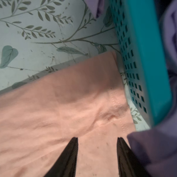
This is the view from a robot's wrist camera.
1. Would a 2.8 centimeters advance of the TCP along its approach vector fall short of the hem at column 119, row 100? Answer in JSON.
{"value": true}
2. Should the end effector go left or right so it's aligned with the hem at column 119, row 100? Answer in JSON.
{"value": "right"}
